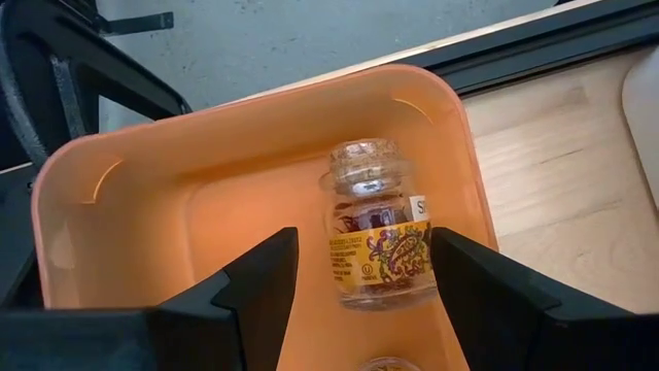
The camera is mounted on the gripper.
- Ignoring left-right and up-down, how far ahead of the fingers along the gripper's pointing direction is the translucent orange plastic bin seen at (125, 207)?
- It's 1.1 in.
- What's the distance from the claw tips to the cork stopper seen at (368, 157)?
- 1.3 in from the fingertips.
- sideways and vertical correction to aim the gripper at the translucent orange plastic bin seen at (125, 207)?
- Approximately 3.7 in to the left and 0.1 in up.
